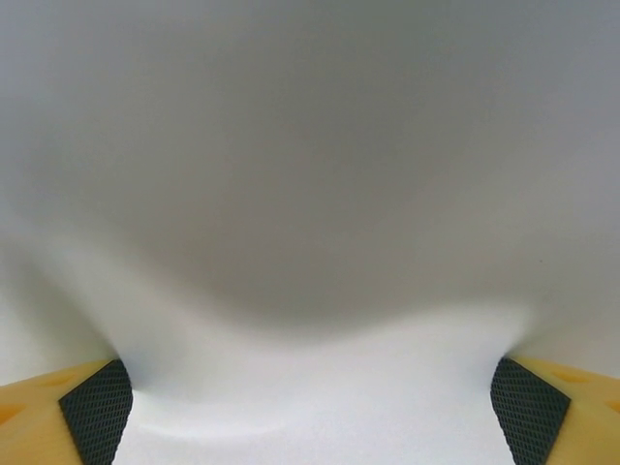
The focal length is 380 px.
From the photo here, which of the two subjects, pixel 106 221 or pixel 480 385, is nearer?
pixel 106 221

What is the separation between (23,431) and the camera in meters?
0.061

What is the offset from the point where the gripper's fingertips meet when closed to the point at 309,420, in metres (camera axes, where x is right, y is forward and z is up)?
(0.000, 0.010, -0.016)

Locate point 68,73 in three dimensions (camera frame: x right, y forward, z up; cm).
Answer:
(-3.3, 5.3, 2.3)

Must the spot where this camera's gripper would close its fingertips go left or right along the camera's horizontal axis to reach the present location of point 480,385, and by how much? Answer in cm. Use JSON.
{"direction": "right", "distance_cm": 4.2}

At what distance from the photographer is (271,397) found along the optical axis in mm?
97

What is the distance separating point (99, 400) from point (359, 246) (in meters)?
0.065

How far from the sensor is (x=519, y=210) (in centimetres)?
6.4

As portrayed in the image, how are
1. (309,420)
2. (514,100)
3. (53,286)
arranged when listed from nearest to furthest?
(514,100)
(53,286)
(309,420)

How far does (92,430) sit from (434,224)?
81mm

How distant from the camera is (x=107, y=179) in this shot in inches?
2.45

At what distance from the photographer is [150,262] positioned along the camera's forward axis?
7.2 centimetres

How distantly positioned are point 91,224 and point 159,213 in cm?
1.3

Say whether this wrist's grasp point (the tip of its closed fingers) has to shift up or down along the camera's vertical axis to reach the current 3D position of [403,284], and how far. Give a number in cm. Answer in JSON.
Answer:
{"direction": "up", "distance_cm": 2.5}

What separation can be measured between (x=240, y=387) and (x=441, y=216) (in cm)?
6.5

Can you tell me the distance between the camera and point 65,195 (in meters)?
0.064

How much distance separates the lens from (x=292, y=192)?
0.207 feet

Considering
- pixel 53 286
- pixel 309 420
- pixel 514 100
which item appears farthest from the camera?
pixel 309 420

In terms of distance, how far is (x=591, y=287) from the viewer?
7.4 cm

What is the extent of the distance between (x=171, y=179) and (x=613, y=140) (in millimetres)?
69

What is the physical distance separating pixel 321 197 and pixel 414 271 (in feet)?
0.079

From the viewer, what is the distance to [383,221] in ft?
0.216

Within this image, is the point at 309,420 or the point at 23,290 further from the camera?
the point at 309,420

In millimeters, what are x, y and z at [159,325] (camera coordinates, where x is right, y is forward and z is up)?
(-32, 82, -20)

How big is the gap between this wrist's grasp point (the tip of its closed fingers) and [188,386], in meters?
0.031

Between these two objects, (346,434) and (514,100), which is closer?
(514,100)

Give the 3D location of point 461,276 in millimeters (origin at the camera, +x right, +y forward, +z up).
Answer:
(30, 73, -8)
